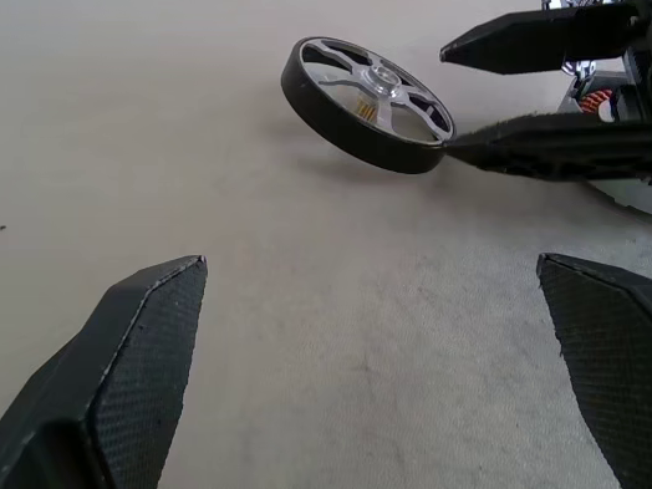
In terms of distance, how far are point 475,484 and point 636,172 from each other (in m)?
0.134

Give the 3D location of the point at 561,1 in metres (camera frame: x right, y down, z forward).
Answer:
(0.103, -0.106, 0.210)

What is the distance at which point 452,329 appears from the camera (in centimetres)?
16.5

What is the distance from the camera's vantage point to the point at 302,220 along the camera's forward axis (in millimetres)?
191

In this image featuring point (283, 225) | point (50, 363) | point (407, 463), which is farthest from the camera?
point (283, 225)

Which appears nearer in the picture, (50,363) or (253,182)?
(50,363)

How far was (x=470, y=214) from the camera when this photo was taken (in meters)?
0.208

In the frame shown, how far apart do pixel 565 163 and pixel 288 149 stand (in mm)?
115

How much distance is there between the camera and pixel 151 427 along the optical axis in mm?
73

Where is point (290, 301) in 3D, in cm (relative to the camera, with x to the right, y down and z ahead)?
(-1.2, 1.9, 16.3)

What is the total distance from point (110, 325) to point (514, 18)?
0.193 meters

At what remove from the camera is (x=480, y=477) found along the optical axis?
13.2cm

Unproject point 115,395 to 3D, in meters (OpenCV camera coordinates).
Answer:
(-0.027, 0.019, 0.062)

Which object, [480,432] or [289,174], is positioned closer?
[480,432]

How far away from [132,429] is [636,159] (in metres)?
0.191

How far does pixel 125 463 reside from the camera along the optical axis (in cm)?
6.5

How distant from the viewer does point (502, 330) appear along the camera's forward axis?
6.61 inches

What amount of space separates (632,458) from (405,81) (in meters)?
0.201

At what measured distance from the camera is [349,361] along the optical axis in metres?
0.151

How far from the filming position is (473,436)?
0.140 meters

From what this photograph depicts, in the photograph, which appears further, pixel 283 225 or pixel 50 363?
pixel 283 225

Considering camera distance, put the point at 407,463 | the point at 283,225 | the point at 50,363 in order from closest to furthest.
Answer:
the point at 50,363 → the point at 407,463 → the point at 283,225

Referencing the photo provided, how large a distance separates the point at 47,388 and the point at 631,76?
0.750ft
